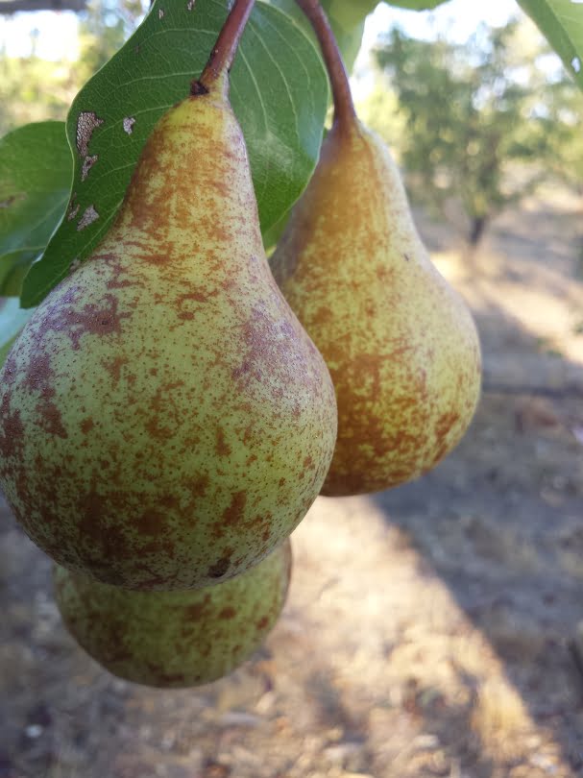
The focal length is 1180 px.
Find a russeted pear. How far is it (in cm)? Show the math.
Pixel: (376, 316)
Edges: (336, 117), (414, 477)
Size in pixels = √((414 - 336)² + (477 - 117)²) = 368 px
Physical size ≈ 10.0 cm
Depth = focal length · physical size / size in pixels = 1180 · 10.0 / 368 = 32.1 cm
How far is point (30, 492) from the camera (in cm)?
26.1
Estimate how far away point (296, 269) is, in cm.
32.8
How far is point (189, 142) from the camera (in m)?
0.274
